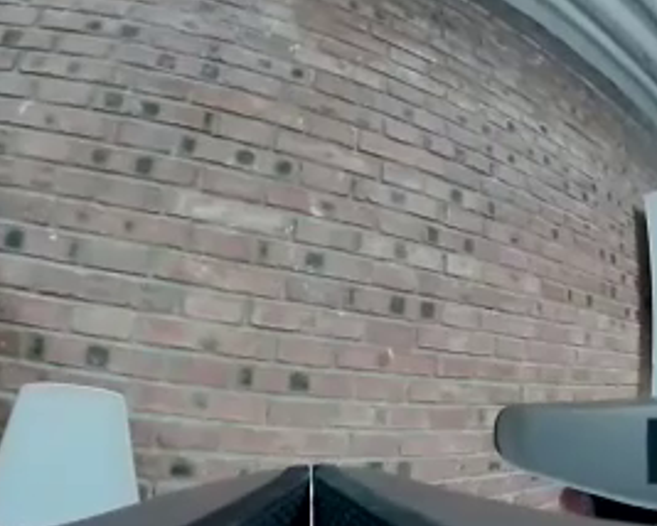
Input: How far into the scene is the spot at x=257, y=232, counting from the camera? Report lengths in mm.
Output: 694 millimetres.
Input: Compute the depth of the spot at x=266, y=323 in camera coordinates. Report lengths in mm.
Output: 671 millimetres.
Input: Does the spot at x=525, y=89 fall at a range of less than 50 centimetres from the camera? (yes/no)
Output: No.
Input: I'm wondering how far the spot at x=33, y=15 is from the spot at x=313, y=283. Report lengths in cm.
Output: 82.9 centimetres.
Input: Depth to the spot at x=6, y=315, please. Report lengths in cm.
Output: 49.8 centimetres.
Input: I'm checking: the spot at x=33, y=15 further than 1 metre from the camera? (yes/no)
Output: No.
